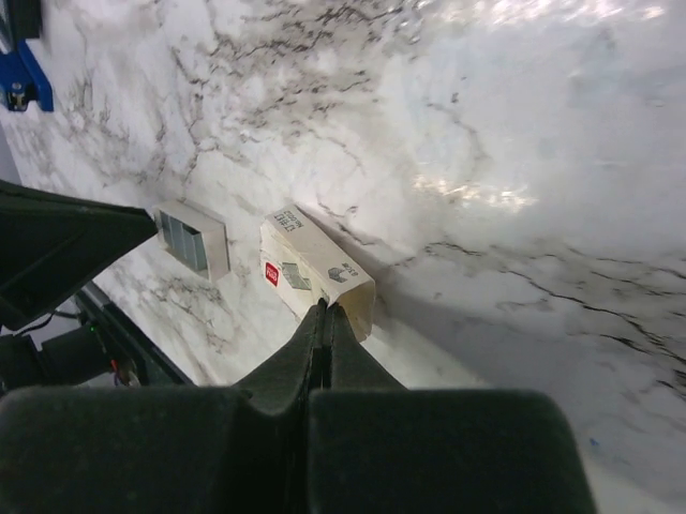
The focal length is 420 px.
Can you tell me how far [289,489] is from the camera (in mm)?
64

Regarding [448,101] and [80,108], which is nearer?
[448,101]

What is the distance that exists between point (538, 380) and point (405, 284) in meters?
0.05

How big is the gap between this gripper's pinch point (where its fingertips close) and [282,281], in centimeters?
2.8

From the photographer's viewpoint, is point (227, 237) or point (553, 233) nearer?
point (553, 233)

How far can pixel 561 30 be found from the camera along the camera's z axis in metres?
0.09

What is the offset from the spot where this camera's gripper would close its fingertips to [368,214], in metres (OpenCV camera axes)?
(0.014, -0.035, -0.003)

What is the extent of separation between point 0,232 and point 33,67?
0.24m

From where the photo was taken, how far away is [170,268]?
0.30m

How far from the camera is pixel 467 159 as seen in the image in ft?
0.37

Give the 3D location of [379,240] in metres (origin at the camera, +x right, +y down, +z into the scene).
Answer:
(0.012, -0.007, 0.146)

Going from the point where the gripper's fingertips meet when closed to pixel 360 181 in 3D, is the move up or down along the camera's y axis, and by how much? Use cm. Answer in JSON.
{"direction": "up", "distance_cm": 4.6}

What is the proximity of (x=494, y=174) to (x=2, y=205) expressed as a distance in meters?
0.22

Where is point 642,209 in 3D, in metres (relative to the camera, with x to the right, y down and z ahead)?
(0.064, -0.011, 0.089)

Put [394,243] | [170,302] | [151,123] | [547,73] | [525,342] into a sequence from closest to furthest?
1. [547,73]
2. [525,342]
3. [394,243]
4. [151,123]
5. [170,302]

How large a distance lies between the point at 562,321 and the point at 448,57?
0.07 metres

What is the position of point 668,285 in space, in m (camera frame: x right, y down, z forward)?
(0.070, 0.006, 0.091)

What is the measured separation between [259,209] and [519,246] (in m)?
0.12

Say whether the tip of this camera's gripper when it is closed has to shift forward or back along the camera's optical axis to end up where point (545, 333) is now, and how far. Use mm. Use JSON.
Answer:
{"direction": "back", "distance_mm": 35}

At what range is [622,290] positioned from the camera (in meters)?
0.10

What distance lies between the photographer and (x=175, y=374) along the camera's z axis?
397mm

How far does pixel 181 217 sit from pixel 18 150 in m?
0.47

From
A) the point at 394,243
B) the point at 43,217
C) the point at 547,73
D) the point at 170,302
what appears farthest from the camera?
the point at 170,302

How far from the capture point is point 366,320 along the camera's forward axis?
15.1 cm

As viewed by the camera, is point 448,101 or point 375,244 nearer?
point 448,101

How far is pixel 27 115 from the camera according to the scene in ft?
1.45

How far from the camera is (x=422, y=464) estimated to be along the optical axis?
3.0cm
